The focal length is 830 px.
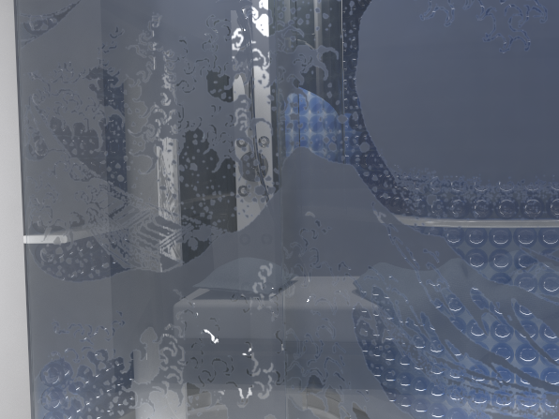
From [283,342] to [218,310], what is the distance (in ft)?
0.92

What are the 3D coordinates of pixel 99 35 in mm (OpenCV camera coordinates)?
(-688, -668, 3174)

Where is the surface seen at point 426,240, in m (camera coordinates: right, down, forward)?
(0.53, 0.11, 3.00)

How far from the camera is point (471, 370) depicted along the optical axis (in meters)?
3.01

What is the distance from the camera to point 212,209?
315cm

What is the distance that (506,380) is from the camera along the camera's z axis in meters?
2.99

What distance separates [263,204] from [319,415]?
0.81m

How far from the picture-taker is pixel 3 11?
3257 millimetres

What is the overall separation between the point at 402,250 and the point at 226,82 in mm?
905

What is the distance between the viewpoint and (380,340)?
306cm

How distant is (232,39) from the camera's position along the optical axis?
3.09m

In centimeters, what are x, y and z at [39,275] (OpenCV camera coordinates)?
(-94, 26, 329)

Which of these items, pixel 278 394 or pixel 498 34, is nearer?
pixel 498 34

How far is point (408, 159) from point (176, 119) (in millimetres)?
884

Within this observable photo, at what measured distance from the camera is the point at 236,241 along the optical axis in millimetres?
3146

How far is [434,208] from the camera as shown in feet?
9.81

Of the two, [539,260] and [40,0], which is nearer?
[539,260]

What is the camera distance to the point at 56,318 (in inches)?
129

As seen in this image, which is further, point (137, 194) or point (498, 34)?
point (137, 194)

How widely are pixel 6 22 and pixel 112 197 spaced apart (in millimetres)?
814

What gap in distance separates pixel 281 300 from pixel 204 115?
753 millimetres
